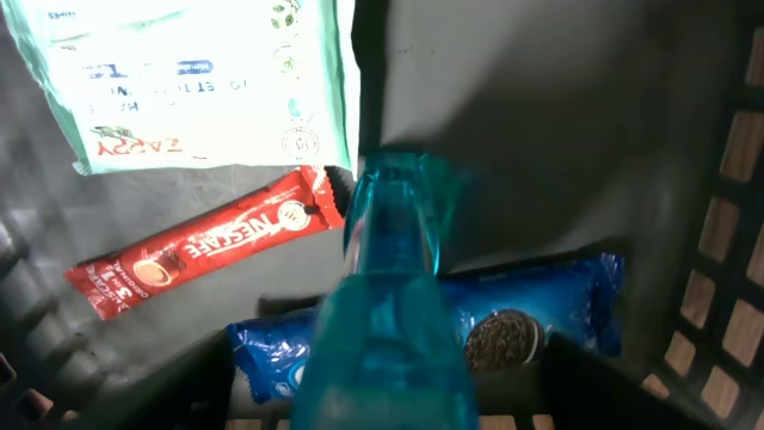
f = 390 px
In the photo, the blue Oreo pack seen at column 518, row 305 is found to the right of the gripper.
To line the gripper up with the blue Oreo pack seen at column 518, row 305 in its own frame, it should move 0.064 meters right and 0.047 meters down.
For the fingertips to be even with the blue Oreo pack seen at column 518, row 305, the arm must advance 0.076 meters.
